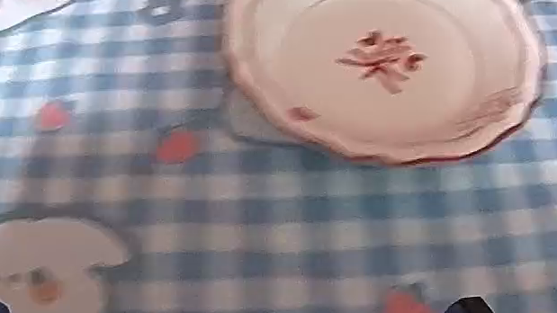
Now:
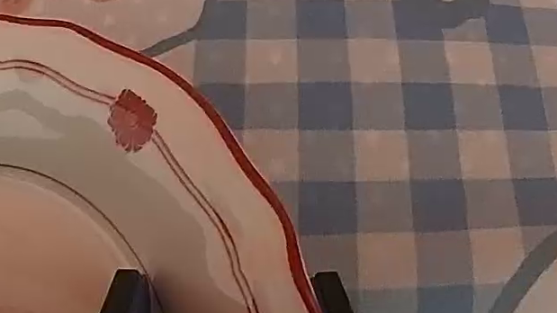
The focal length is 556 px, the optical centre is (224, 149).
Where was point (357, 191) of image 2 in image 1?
[498, 192]
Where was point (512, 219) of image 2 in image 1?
out of view
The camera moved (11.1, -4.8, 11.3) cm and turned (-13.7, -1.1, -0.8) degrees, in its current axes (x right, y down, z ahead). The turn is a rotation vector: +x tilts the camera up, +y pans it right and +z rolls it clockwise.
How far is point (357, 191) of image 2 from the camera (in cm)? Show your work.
Same point in image 1: (498, 192)
Lens distortion: too large to triangulate
Depth by eye ≈ 14.1 cm
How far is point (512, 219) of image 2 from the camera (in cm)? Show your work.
Same point in image 1: out of view, so can't triangulate
Depth by eye ≈ 13.3 cm
